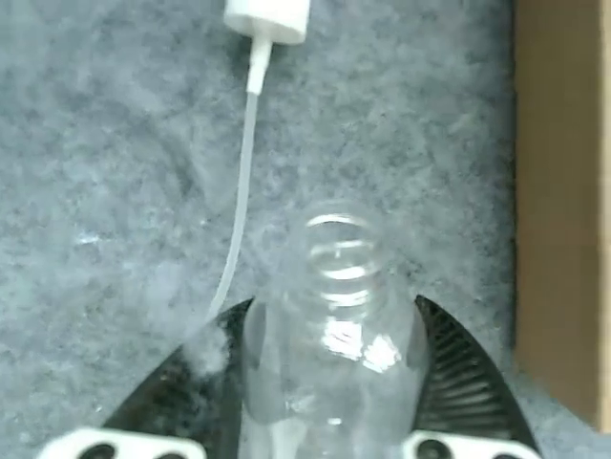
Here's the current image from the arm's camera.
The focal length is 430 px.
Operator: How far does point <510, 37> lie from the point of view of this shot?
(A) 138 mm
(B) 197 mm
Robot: (A) 138 mm
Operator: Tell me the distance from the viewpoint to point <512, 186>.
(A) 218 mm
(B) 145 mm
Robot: (B) 145 mm
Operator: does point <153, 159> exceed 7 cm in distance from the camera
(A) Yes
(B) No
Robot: (A) Yes
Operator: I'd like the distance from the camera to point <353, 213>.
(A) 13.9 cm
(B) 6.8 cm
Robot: (A) 13.9 cm
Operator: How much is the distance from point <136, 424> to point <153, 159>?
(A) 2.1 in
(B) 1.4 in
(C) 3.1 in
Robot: (C) 3.1 in
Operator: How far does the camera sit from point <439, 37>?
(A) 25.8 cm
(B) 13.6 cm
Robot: (B) 13.6 cm
